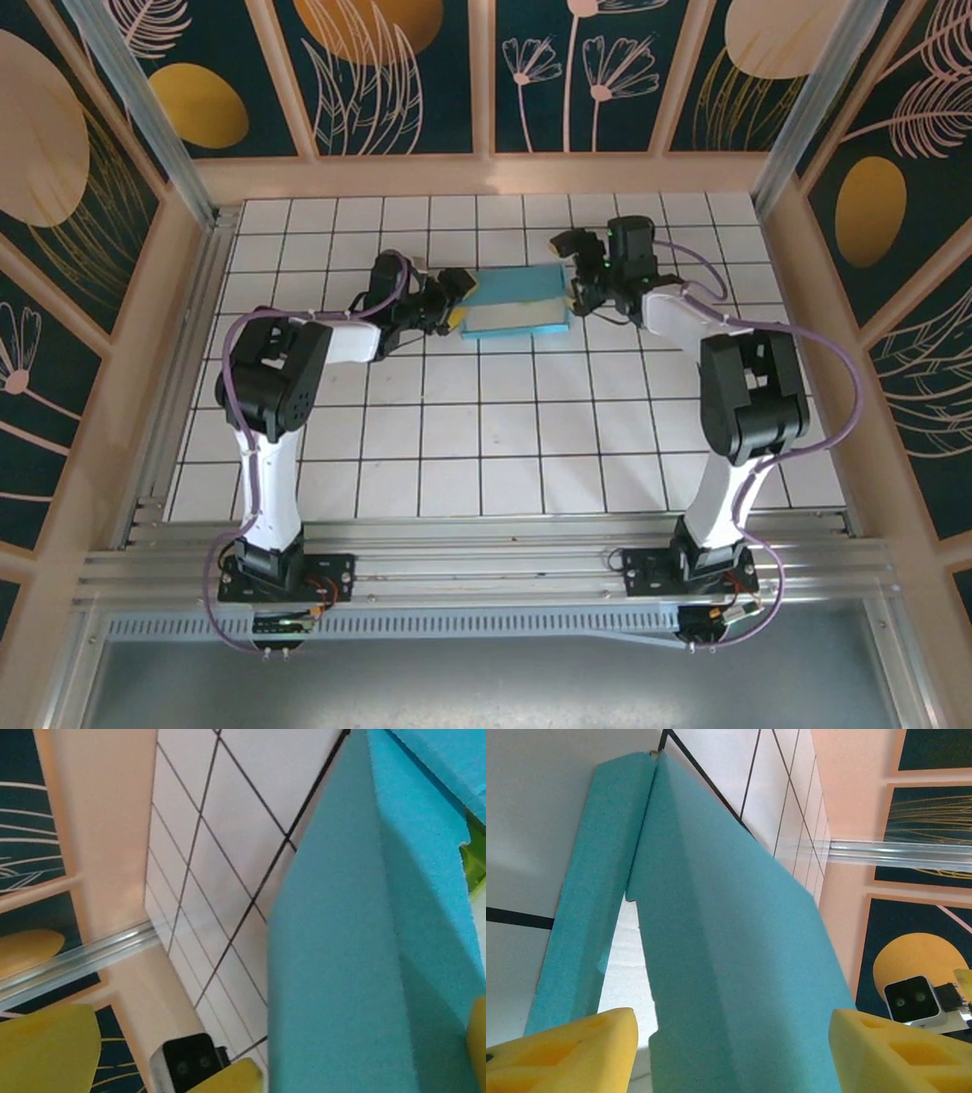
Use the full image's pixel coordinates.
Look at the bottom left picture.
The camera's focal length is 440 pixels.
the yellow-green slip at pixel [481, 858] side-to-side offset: right: 7.8 cm
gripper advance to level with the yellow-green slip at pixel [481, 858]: 8.2 cm
